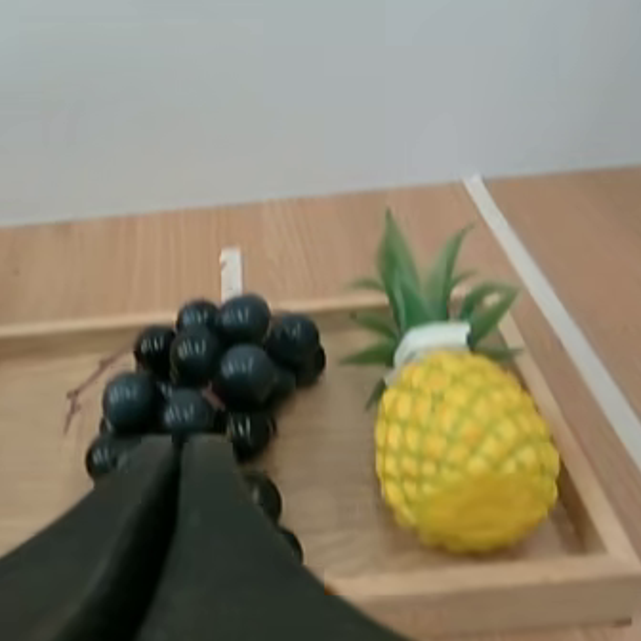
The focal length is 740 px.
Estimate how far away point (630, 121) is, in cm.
48.2
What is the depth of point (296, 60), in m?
0.449
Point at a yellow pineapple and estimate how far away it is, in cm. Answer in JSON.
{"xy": [468, 460], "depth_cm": 22.5}
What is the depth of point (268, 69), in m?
0.451
